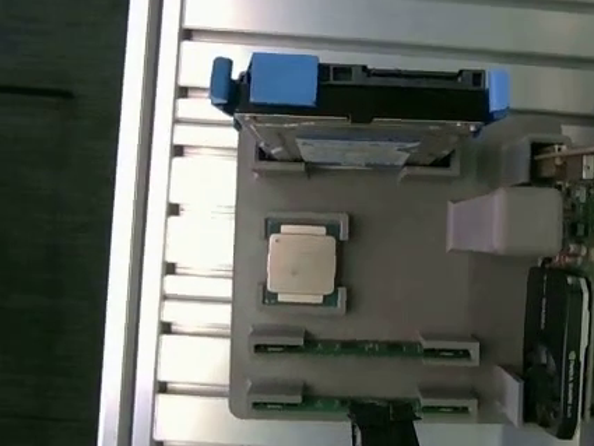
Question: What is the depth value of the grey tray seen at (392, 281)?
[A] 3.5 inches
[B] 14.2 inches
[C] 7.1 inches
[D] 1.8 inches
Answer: [B] 14.2 inches

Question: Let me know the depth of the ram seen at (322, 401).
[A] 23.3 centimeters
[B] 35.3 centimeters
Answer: [B] 35.3 centimeters

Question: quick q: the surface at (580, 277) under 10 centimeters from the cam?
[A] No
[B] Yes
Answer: [A] No

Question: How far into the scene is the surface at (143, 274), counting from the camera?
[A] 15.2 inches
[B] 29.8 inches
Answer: [A] 15.2 inches

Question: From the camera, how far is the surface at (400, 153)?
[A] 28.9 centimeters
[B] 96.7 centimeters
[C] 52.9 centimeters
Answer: [A] 28.9 centimeters

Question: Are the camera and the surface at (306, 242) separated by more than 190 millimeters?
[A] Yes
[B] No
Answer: [A] Yes

